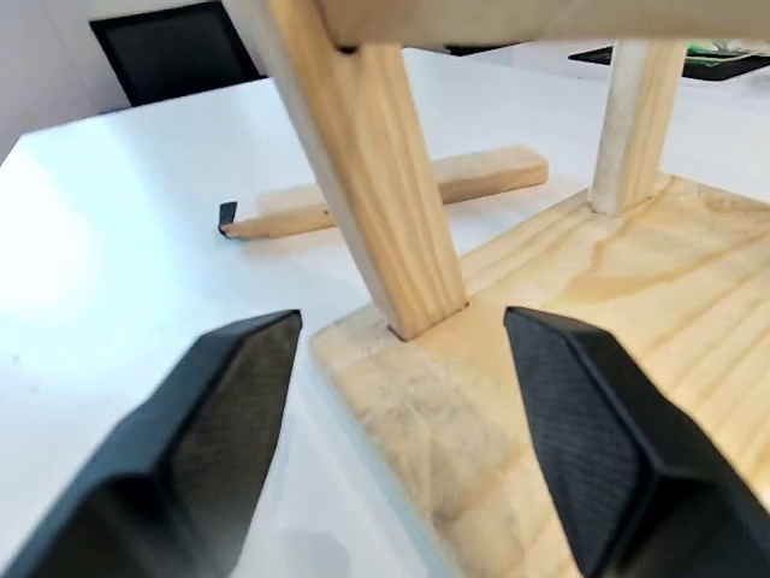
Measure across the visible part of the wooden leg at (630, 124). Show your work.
Real size ≈ 3.5 cm
Edge pixels: (606, 120), (666, 132)
Size in the image = sqrt((666 - 606)^2 + (132 - 120)^2) = 61 px
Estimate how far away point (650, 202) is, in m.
0.221
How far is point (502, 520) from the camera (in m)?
0.106
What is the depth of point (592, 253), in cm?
19.1
